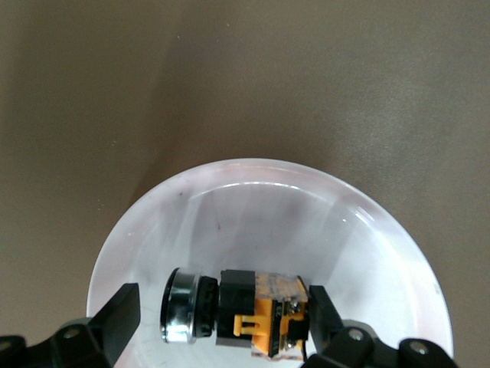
Prompt: Tell the distance of the fingers tips to the orange switch at column 253, row 314.
Response: About 0.038 m

